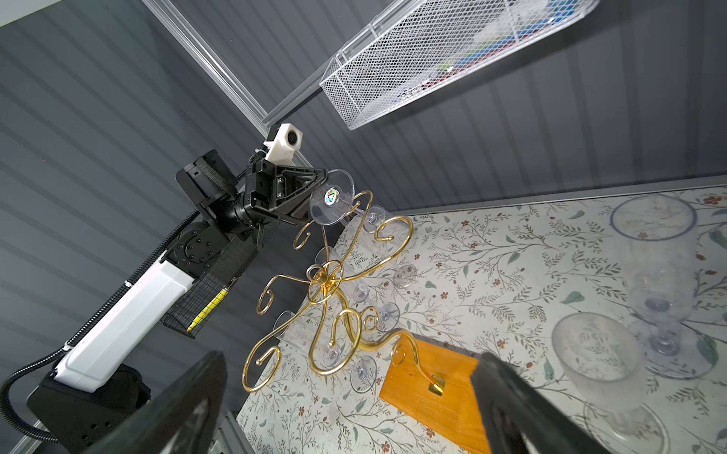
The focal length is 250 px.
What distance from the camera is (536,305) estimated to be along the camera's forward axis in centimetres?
44.0

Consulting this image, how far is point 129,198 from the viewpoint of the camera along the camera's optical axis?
65.2 cm

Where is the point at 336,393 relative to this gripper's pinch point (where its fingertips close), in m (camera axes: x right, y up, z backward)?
(-0.029, -0.316, -0.483)

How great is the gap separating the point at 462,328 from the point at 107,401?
56.2 cm

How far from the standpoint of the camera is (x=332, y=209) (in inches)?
12.53

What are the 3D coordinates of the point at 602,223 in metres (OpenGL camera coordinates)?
(0.451, -0.003, -0.454)

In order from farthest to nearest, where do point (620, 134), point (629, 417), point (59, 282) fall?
point (59, 282) > point (620, 134) > point (629, 417)

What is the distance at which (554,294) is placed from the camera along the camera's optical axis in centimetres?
43.2

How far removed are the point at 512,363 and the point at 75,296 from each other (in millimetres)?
908

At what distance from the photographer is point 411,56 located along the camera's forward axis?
0.415 metres

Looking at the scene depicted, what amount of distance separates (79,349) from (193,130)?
604 mm

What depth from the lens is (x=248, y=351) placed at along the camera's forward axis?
2.693 feet

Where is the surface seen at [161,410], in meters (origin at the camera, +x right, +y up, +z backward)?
(-0.049, -0.046, -0.066)

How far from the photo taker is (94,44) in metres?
0.624

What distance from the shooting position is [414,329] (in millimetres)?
558

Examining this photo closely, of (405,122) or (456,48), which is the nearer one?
(456,48)

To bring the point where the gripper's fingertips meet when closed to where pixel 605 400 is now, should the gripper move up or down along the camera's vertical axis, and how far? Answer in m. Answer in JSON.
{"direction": "down", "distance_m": 0.086}

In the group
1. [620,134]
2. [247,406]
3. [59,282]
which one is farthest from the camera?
[247,406]

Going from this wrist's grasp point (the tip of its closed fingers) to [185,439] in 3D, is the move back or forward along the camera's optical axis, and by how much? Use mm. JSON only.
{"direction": "back", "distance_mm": 17}

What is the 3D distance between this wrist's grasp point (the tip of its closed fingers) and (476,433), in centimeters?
40.4

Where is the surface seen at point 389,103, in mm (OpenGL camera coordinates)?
(69, 195, -450)

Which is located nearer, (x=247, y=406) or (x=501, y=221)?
(x=501, y=221)

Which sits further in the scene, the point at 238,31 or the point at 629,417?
the point at 238,31

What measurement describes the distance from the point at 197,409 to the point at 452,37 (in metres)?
0.478

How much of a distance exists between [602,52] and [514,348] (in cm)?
44.1

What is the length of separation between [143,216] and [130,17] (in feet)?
1.622

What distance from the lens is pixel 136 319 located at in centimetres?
34.9
